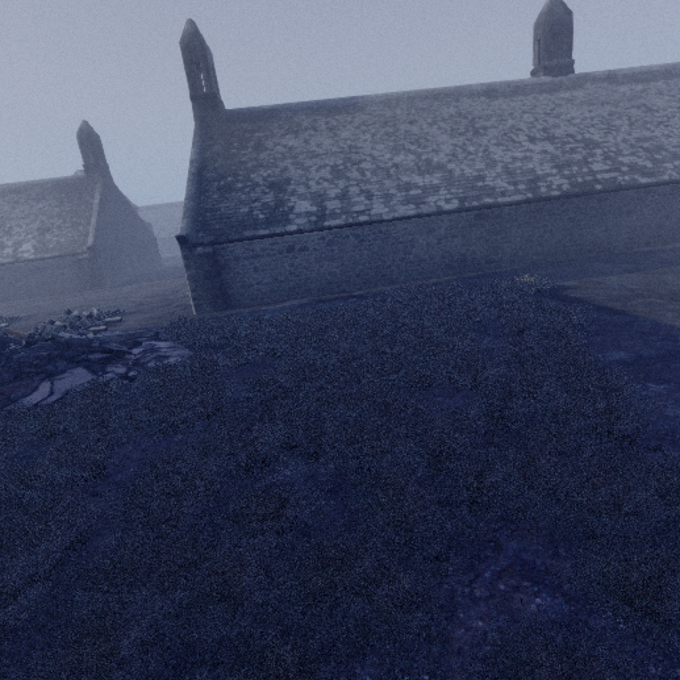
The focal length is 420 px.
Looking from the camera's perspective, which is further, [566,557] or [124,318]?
[124,318]

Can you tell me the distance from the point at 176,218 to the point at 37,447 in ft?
259

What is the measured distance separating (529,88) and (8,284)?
125ft

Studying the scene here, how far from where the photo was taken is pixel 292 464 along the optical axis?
20.0ft

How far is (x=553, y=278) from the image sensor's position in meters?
15.4

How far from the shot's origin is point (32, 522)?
5.11 m

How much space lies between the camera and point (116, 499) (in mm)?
5493

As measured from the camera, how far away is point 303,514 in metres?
4.61

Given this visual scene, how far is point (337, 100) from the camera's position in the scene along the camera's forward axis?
22.0 m

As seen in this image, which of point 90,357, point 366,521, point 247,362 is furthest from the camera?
point 90,357

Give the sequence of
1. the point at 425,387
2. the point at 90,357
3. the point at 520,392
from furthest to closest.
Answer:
the point at 90,357, the point at 425,387, the point at 520,392

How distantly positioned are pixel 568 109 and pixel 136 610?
2632cm

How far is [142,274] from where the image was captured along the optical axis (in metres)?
41.1

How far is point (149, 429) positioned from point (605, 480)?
670 cm

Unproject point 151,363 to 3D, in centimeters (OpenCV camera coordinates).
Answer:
(-505, 62, 1164)

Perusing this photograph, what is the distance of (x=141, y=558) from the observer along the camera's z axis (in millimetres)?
4210

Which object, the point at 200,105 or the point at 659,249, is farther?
the point at 200,105

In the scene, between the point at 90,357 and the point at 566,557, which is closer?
the point at 566,557

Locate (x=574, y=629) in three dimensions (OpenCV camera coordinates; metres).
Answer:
(1.85, 2.27, 3.29)

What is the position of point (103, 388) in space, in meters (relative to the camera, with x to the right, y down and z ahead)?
(-4.91, 1.00, 9.05)

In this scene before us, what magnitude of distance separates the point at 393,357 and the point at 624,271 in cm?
1126

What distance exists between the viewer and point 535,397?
254 inches

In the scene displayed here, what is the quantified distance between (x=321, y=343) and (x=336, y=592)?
275 inches
